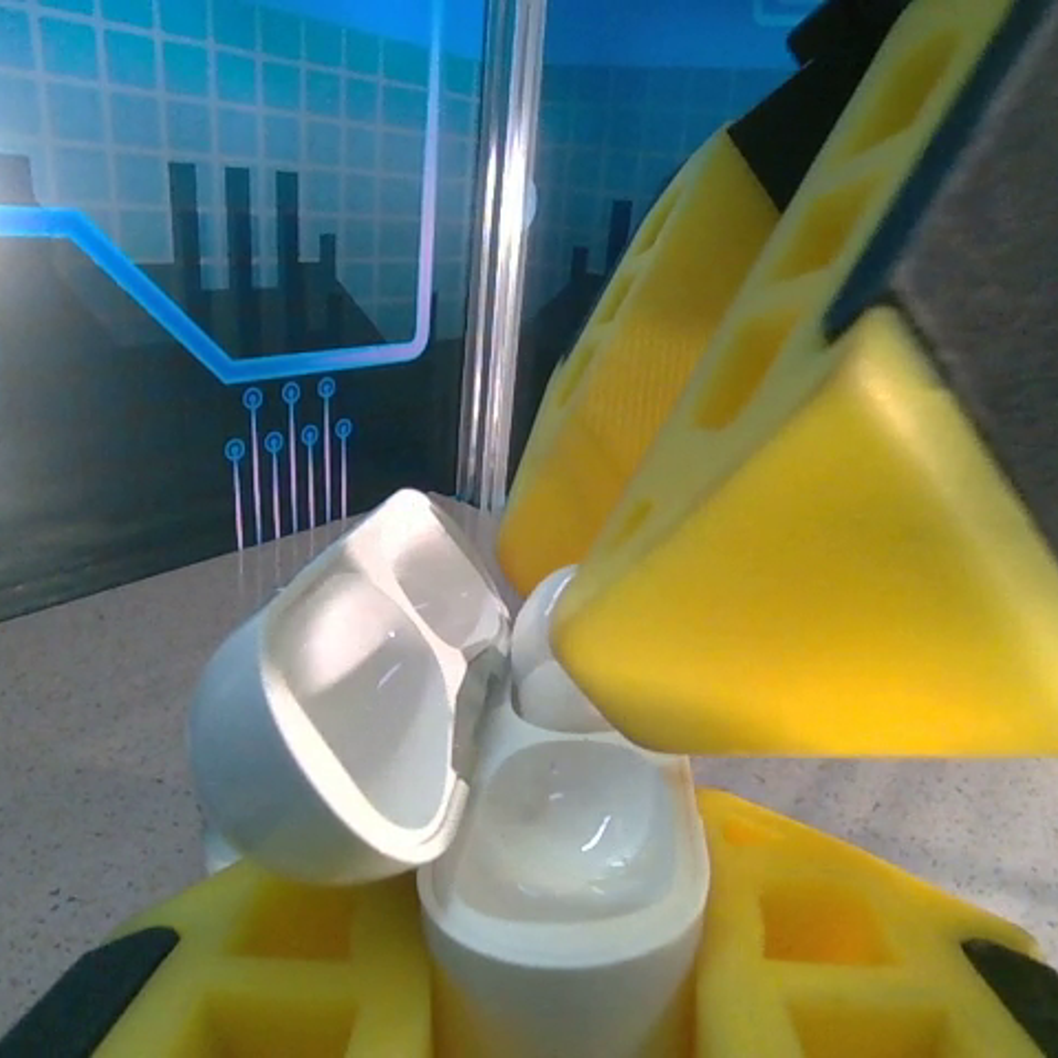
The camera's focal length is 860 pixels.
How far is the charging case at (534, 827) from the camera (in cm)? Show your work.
Actual size ≈ 3.7 cm
Edge pixels: (274, 598), (691, 966)
Size in the image = √((691 − 274)² + (966 − 598)²) = 556 px
Depth = focal length × actual size ÷ size in the image = 860 × 3.7 ÷ 556 = 5.7 cm
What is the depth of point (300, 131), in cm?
65.0
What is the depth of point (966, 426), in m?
0.048
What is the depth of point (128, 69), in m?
0.541
